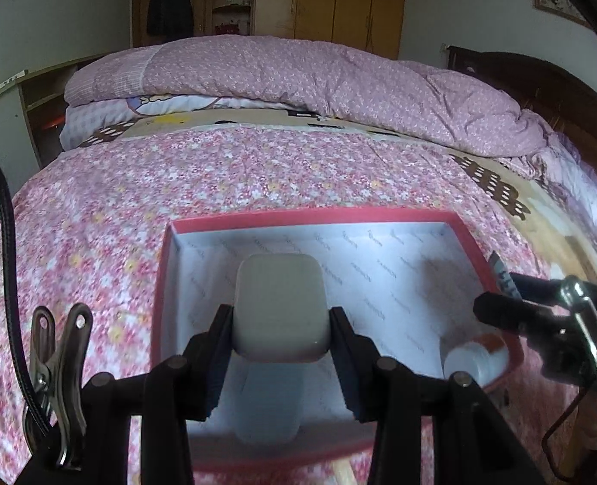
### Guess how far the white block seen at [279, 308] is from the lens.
Somewhere near 110 mm.

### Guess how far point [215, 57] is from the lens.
Somewhere near 532 mm.

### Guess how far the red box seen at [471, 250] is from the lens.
Somewhere near 228 mm.

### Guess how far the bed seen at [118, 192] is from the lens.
Somewhere near 261 mm.

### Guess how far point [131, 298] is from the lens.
Somewhere near 171 mm.

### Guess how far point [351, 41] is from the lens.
Somewhere near 2171 mm.

